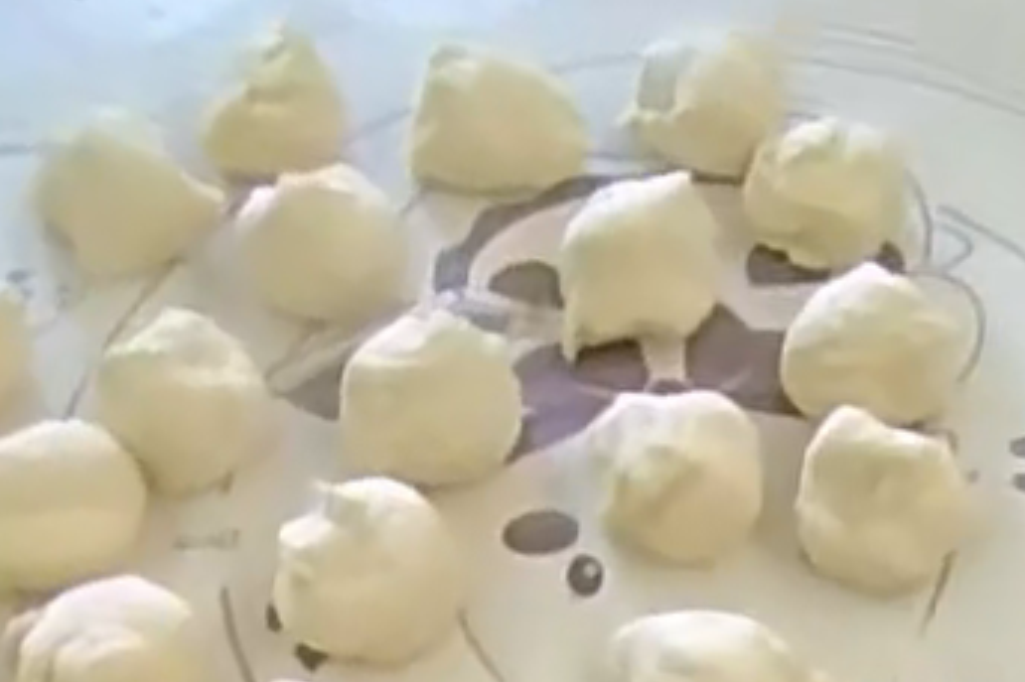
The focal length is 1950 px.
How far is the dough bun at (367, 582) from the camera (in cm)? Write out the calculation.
Opposite edges: (274, 572), (463, 573)
Real span ≈ 4.6 cm
Apparent span = √((463 − 274)² + (573 − 572)²) = 189 px
Distance from the camera = focal length × real span / apparent span = 1950 × 4.6 / 189 = 47.5 cm
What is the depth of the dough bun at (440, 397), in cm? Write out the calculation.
Opposite edges: (339, 400), (522, 401)
Real span ≈ 4.8 cm
Apparent span = √((522 − 339)² + (401 − 400)²) = 183 px
Distance from the camera = focal length × real span / apparent span = 1950 × 4.8 / 183 = 51.1 cm
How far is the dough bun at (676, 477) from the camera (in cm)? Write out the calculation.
Opposite edges: (686, 391), (686, 565)
Real span ≈ 4.4 cm
Apparent span = 565 − 391 = 174 px
Distance from the camera = focal length × real span / apparent span = 1950 × 4.4 / 174 = 49.3 cm
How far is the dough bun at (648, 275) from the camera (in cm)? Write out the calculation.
Opposite edges: (639, 179), (639, 338)
Real span ≈ 4.4 cm
Apparent span = 338 − 179 = 159 px
Distance from the camera = focal length × real span / apparent span = 1950 × 4.4 / 159 = 54.0 cm
